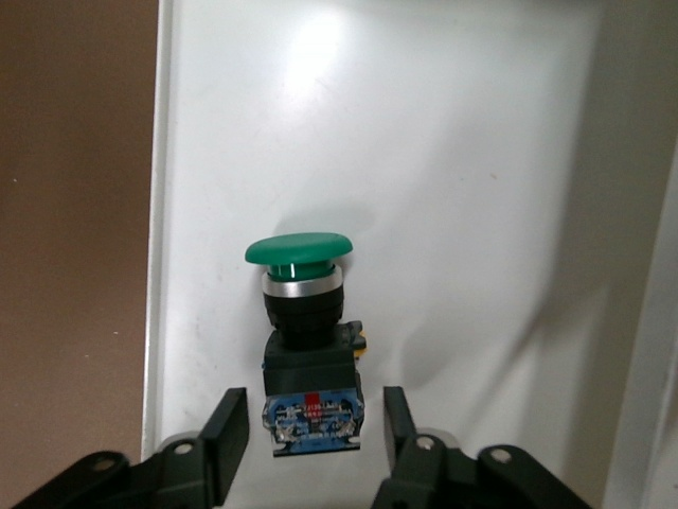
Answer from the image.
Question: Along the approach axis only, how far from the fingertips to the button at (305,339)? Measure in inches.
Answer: 0.6 inches.

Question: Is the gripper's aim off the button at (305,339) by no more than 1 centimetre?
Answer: No.

